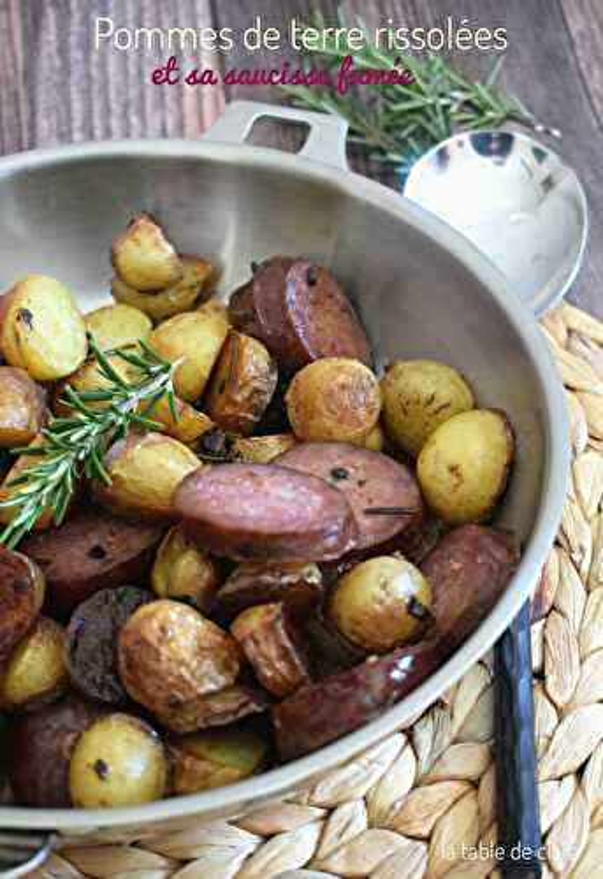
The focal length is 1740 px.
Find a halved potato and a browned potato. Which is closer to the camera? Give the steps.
Halved potato: pixel (241, 384), depth ≈ 65.4 cm
Browned potato: pixel (174, 661), depth ≈ 56.6 cm
Comparison: 56.6 < 65.4
Closer: browned potato
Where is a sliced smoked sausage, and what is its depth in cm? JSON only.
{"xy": [264, 514], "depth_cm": 57.6}
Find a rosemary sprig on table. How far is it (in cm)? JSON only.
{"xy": [408, 104], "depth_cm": 85.6}
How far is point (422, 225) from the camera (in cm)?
69.1
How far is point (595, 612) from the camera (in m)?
0.67
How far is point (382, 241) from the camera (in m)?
0.71
